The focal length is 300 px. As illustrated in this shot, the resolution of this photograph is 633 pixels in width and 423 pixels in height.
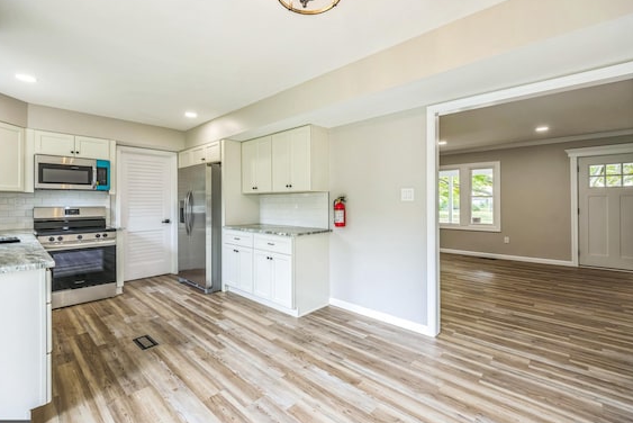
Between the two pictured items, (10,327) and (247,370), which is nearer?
(10,327)

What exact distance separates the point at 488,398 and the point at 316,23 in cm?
271

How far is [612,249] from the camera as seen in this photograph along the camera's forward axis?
5.22 meters

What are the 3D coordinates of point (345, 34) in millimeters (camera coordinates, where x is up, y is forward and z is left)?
(1274, 2145, -208)

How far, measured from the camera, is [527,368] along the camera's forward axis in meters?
2.33

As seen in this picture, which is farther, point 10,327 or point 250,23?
point 250,23

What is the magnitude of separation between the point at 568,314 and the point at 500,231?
3.20 meters

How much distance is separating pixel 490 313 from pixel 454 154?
4418mm

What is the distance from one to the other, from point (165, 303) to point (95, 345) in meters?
1.08

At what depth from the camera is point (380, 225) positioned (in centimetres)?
323

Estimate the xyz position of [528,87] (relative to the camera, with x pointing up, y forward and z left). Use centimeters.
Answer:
(92, 224, -157)

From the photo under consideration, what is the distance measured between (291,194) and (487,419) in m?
3.06

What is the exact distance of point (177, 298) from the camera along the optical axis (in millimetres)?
3855

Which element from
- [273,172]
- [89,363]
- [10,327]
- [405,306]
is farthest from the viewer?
[273,172]

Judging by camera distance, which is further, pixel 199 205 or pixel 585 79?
pixel 199 205

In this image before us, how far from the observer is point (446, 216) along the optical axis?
7.10 metres

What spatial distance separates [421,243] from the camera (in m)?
2.91

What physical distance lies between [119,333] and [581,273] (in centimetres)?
657

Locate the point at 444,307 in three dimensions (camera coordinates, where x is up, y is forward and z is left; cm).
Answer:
(-113, 359, -150)

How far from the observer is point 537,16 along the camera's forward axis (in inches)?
66.6

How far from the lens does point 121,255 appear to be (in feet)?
13.9

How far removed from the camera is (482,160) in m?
6.49

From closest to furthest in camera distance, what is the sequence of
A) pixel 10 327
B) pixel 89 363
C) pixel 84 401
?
pixel 10 327, pixel 84 401, pixel 89 363
